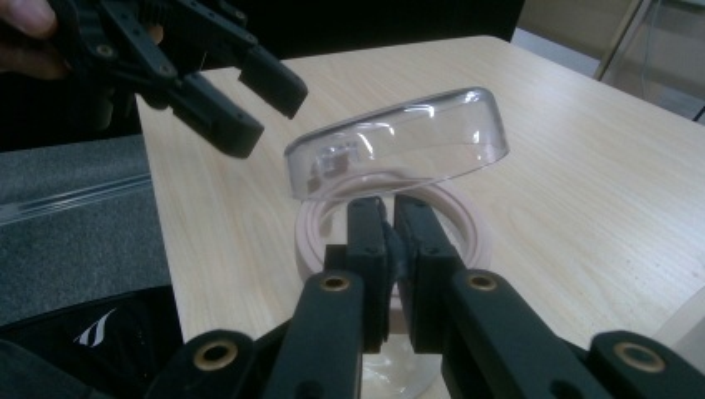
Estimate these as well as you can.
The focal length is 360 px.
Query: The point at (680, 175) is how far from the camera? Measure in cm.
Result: Somewhere near 35 centimeters.
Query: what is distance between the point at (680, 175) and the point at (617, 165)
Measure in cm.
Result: roughly 6 centimeters
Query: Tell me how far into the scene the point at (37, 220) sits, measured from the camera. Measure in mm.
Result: Depth: 1042 millimeters.
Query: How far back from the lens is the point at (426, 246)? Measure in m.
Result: About 0.08 meters.
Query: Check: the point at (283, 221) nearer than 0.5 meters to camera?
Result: yep
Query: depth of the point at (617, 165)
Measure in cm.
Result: 35 centimeters from the camera.
